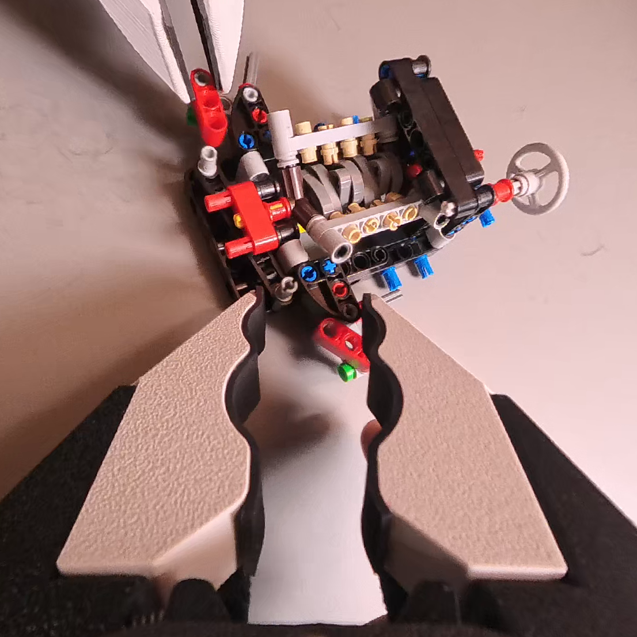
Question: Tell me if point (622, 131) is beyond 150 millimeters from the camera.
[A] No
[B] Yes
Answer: B

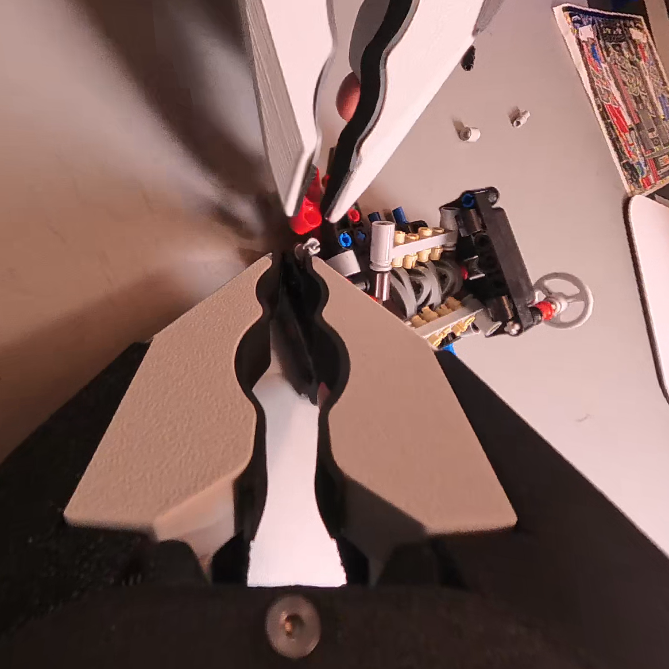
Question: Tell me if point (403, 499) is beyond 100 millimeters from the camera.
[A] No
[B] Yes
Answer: A

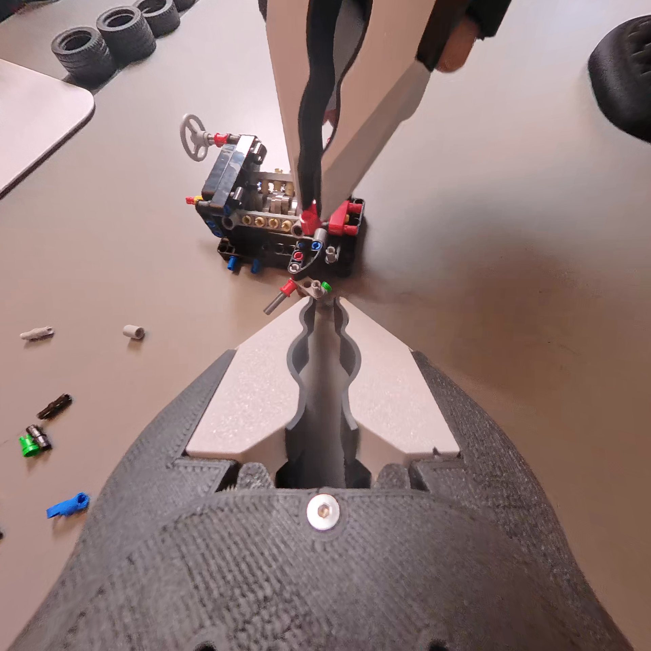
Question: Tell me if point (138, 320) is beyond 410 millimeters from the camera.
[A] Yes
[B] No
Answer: B

